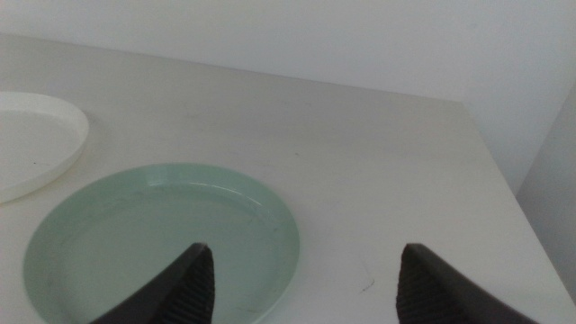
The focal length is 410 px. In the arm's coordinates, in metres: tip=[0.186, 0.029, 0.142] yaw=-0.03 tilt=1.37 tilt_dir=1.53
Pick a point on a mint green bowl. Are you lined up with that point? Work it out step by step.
Mint green bowl: pixel (112, 235)
Where the gripper would land, going straight down: below the picture
Error right in the picture ~ -0.131 m
Error up in the picture ~ 0.152 m
Picture right, in the arm's axes = (cos(yaw), sin(yaw)) = (cos(-0.03), sin(-0.03)) = (1.000, -0.030)
Picture up, in the arm's axes = (-sin(yaw), cos(yaw)) = (0.030, 1.000)
Move = error right * picture right + error up * picture up = -0.131 * (1.000, -0.030) + 0.152 * (0.030, 1.000) = (-0.126, 0.156) m
New position = tip + move = (0.186, 0.029) + (-0.126, 0.156) = (0.060, 0.185) m
Distance to move = sqrt((-0.126)**2 + 0.156**2) = 0.201 m
Lined up (within 0.02 m)? 0.201 >= 0.02, so no
